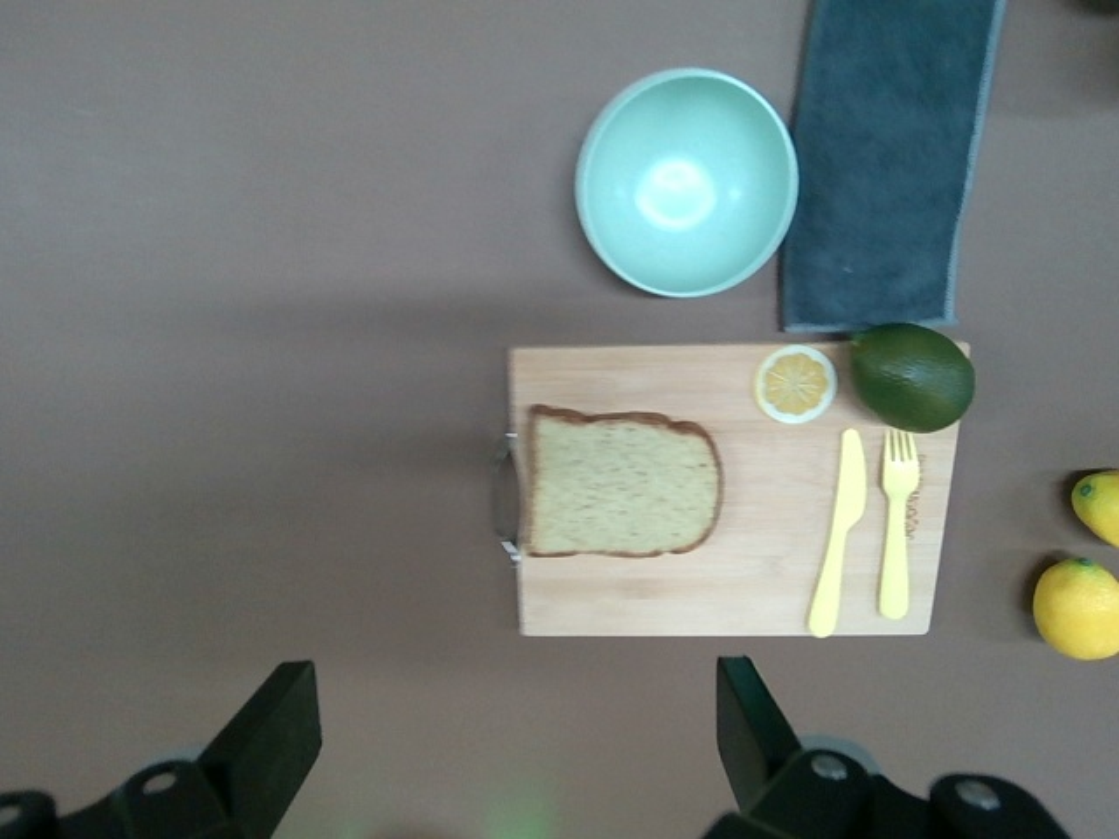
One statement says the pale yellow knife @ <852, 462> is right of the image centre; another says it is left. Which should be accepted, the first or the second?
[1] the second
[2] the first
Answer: [2]
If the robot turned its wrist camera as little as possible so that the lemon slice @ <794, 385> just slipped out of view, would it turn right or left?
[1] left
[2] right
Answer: [1]
